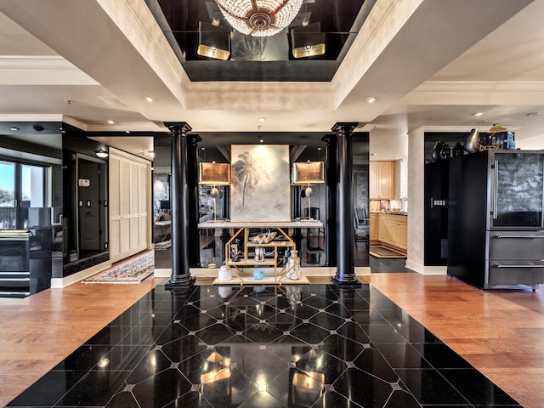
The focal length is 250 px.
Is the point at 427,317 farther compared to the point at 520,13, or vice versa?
the point at 427,317

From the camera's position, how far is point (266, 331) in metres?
2.60

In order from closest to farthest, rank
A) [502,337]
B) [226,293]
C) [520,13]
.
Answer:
[520,13] < [502,337] < [226,293]

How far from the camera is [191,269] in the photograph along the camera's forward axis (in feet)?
15.2

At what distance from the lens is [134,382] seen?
188 cm

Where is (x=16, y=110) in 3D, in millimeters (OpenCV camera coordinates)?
(-3817, -1404, 3758)

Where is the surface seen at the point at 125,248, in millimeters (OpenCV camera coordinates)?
(-3437, 1046, 5895)

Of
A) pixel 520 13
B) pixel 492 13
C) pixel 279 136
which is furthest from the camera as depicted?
pixel 279 136

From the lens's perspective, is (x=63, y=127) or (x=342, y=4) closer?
(x=342, y=4)

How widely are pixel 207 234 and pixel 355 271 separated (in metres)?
2.85

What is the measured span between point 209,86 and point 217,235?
2.55 meters

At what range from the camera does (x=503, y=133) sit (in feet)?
12.8

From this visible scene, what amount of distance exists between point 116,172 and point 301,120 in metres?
4.31

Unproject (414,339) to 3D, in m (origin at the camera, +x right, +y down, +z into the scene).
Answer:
(1.40, 1.33, 2.47)

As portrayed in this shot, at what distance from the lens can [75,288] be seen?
401 cm

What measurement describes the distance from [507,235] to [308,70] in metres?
3.74

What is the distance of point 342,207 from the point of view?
13.4 feet

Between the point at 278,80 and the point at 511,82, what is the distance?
3.10 m

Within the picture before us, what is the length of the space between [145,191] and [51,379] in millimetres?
5615

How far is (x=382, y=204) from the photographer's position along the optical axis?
8.53 m

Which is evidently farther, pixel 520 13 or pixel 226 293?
pixel 226 293

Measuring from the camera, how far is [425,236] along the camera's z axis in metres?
4.70

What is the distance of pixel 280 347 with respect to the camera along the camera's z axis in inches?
91.4
